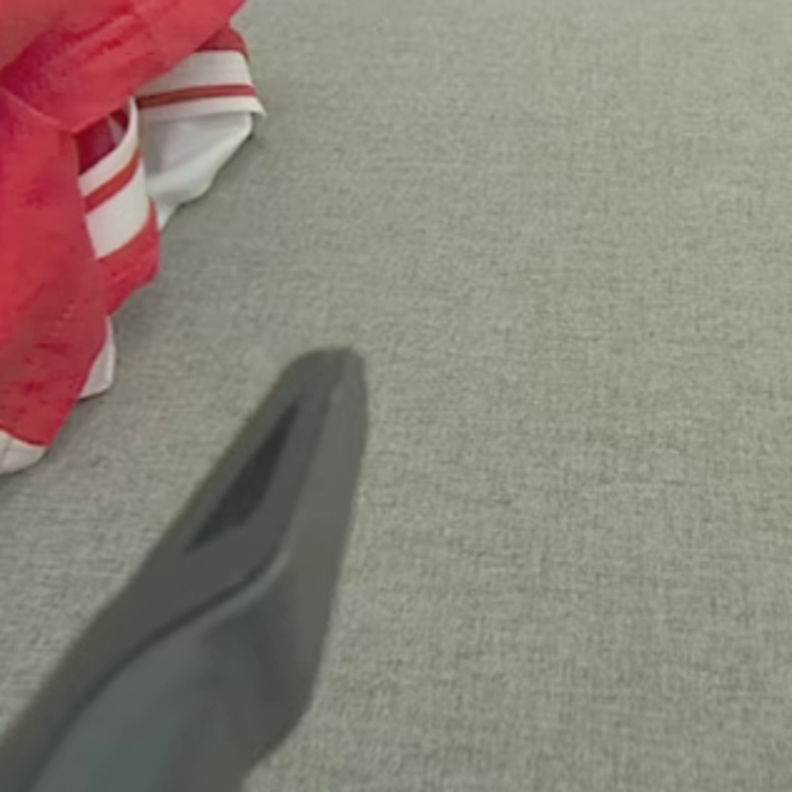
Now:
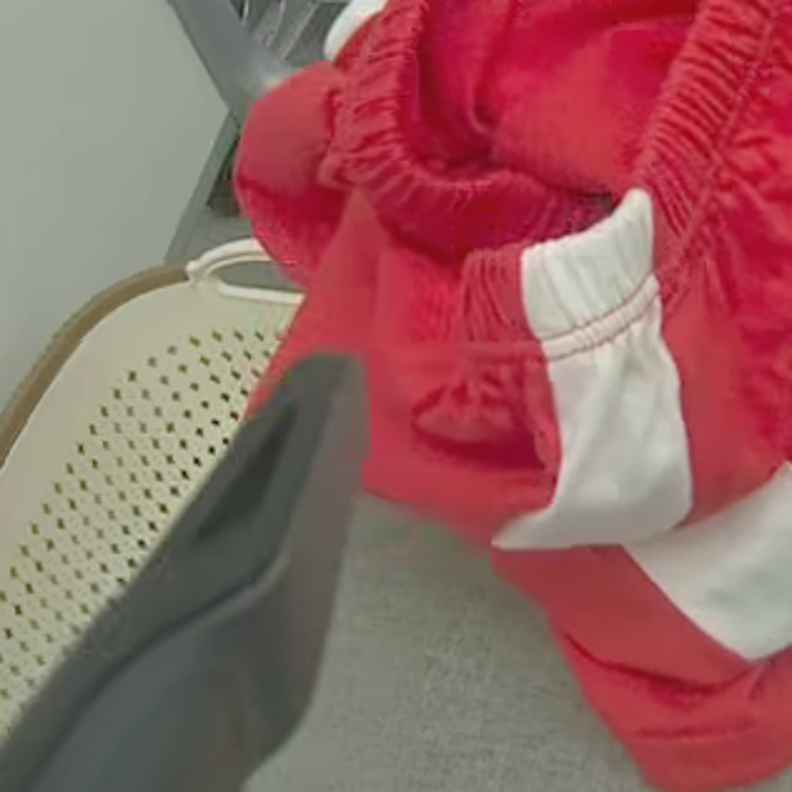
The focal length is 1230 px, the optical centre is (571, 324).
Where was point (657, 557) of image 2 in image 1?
out of view
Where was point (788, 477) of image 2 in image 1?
out of view
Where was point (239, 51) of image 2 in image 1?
out of view
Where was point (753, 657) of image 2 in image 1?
out of view
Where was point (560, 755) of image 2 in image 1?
out of view
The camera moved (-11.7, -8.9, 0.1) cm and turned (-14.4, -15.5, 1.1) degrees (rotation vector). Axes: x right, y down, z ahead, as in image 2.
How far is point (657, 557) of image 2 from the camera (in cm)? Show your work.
In image 1: out of view, so can't triangulate
Depth by eye ≈ 23.8 cm
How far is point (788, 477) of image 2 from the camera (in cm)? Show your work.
In image 1: out of view, so can't triangulate
Depth by eye ≈ 23.2 cm
